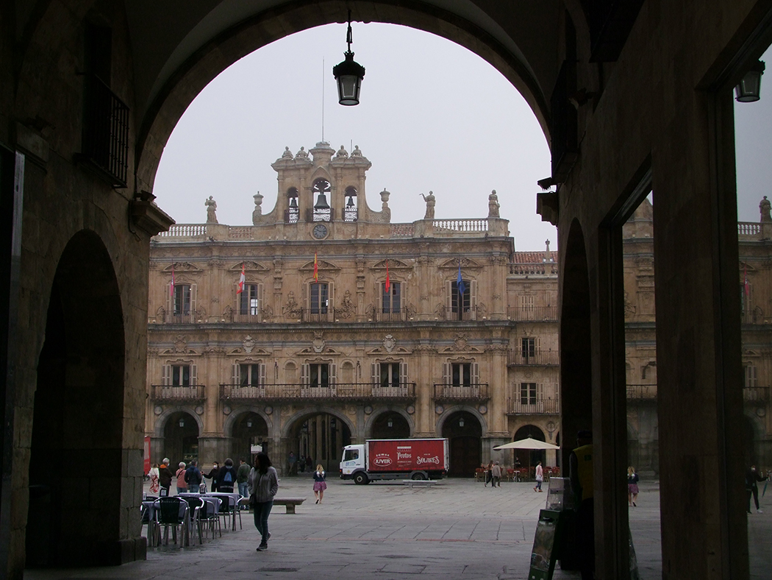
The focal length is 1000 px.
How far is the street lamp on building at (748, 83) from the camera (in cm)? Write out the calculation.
Edges: (756, 61), (749, 102)
True size: about 19.3 cm
Size in pixels = sqrt((756 - 749)^2 + (102 - 61)^2) = 42 px
Depth = focal length * true size / size in pixels = 1000 * 19.3 / 42 = 459.5 cm
